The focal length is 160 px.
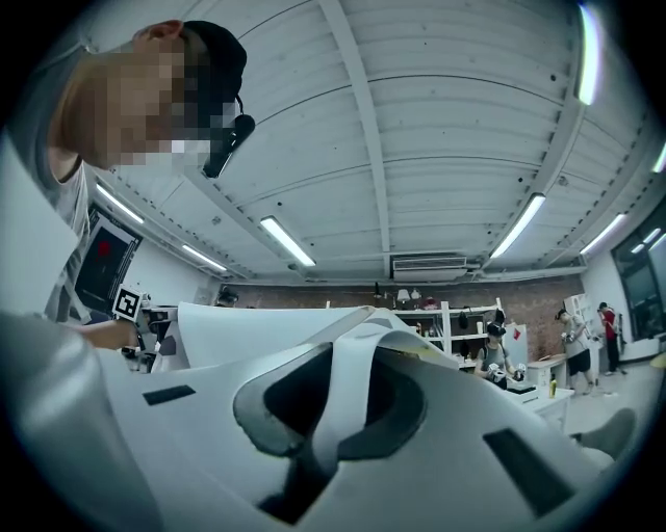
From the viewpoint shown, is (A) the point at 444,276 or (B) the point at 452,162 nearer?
(B) the point at 452,162

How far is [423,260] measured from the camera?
7.959 ft

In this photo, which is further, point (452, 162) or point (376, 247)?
point (376, 247)

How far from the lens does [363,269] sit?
351.8 cm

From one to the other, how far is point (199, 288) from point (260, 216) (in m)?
4.232

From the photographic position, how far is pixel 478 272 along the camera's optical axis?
7.666 ft

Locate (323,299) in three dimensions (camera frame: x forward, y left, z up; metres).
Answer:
(3.567, 0.250, -0.769)

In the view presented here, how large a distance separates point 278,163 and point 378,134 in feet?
3.394

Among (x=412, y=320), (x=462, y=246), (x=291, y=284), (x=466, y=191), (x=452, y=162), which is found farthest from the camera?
(x=291, y=284)

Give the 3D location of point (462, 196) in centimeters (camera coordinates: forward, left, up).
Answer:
(146.3, -150.9, 81.8)

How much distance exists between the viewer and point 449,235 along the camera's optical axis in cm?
209.8

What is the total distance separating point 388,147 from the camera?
1183mm

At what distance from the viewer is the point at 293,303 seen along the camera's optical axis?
375.4 centimetres

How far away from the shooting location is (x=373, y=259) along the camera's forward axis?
305.2cm

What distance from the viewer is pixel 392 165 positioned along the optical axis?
134.1 cm

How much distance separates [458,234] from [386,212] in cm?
139.0

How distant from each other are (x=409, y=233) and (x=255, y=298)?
4197mm

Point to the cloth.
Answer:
[249, 327]
